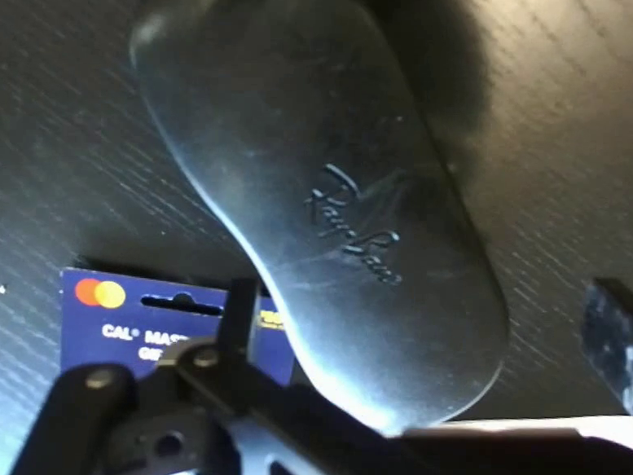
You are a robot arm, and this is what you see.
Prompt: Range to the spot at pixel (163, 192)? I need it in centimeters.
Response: roughly 22 cm

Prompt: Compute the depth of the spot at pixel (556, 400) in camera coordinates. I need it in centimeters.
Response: roughly 25 cm

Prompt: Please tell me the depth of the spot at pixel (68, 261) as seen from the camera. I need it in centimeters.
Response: roughly 23 cm

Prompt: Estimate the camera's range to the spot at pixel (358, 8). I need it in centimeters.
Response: roughly 16 cm

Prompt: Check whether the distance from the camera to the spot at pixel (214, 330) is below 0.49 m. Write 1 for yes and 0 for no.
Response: 1

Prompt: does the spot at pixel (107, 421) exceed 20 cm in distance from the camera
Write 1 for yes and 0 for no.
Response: 0

